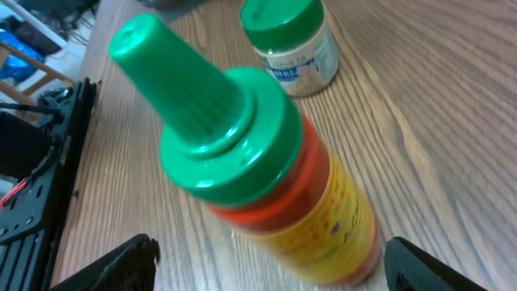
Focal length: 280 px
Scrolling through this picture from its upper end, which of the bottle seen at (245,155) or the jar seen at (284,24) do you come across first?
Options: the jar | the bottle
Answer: the jar
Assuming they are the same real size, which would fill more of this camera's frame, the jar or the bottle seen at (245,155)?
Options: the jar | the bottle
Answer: the bottle
